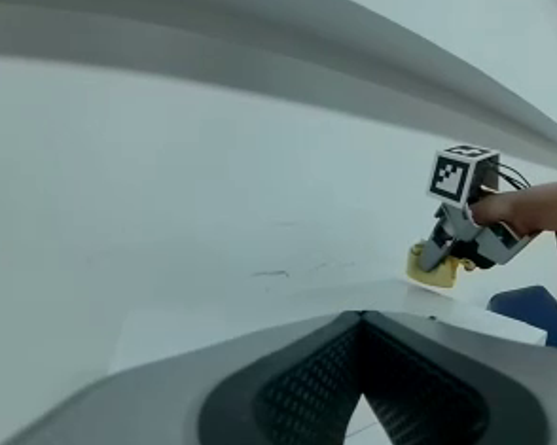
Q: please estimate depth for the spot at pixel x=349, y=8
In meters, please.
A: about 0.425 meters
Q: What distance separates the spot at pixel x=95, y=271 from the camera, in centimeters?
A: about 44.8 centimeters
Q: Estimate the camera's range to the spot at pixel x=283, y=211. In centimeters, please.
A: about 55.4 centimeters
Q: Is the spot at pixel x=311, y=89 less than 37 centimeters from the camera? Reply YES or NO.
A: NO
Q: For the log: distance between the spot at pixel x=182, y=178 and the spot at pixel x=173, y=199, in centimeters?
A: about 3.8 centimeters
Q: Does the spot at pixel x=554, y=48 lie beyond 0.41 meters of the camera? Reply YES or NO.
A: YES
